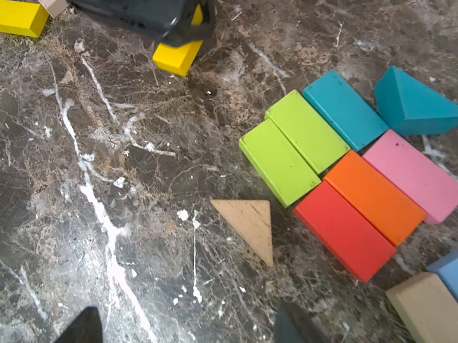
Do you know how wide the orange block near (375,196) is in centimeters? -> 3.0
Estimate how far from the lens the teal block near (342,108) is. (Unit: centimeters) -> 20.7
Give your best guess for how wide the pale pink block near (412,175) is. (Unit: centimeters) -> 2.8
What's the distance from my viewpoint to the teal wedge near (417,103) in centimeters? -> 18.4
